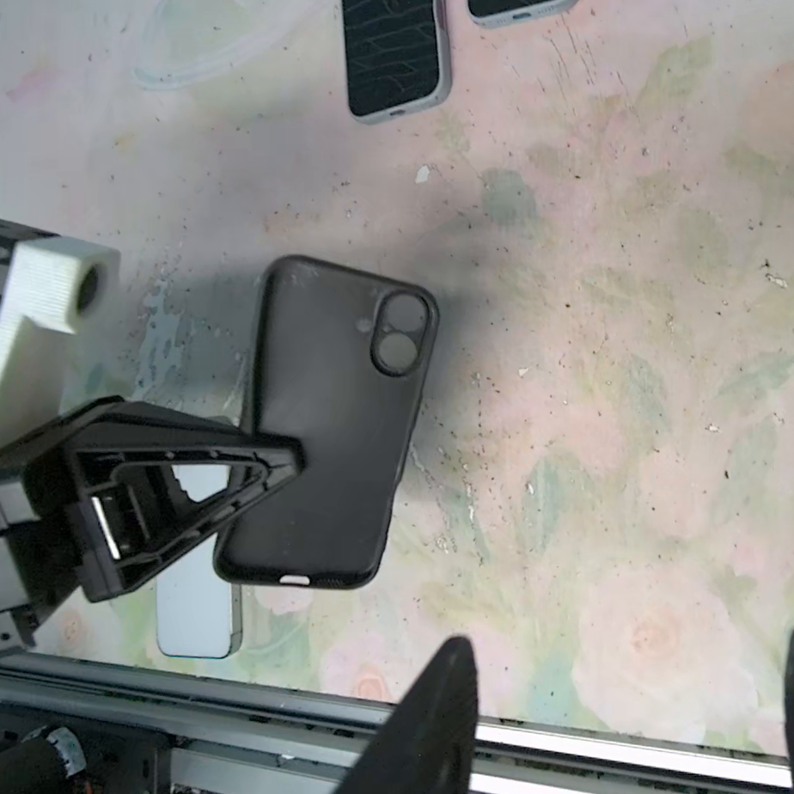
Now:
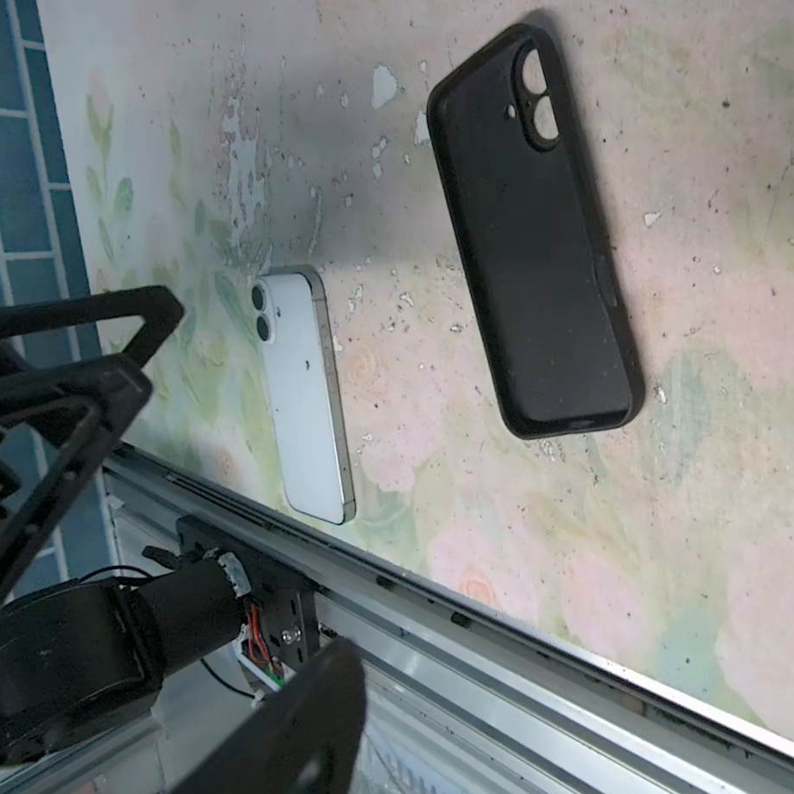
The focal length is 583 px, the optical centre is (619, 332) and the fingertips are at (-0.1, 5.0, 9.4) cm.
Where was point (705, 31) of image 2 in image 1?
[555, 265]
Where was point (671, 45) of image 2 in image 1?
[534, 271]
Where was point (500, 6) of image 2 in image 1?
[421, 238]
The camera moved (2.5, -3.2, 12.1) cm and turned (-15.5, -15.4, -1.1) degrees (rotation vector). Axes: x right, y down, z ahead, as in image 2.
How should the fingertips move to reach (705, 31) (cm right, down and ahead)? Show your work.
Same point in image 1: (555, 265)
Lens distortion: small, but non-square pixels can throw off triangulation
Depth ≈ 19.3 cm
Right of the camera ≈ 2.9 cm
Down from the camera ≈ -9.4 cm
Offset = (right, down, depth) - fingertips = (2.9, -9.4, 19.3) - (-0.1, 5.0, 9.4) = (3.0, -14.4, 9.9) cm
Between the fingers? no
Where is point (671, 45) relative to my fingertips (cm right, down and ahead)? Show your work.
Same point in image 1: (534, 271)
Lens distortion: small, but non-square pixels can throw off triangulation
Depth ≈ 20.0 cm
Right of the camera ≈ 1.8 cm
Down from the camera ≈ -9.2 cm
Offset = (right, down, depth) - fingertips = (1.8, -9.2, 20.0) - (-0.1, 5.0, 9.4) = (1.9, -14.2, 10.6) cm
Between the fingers? no
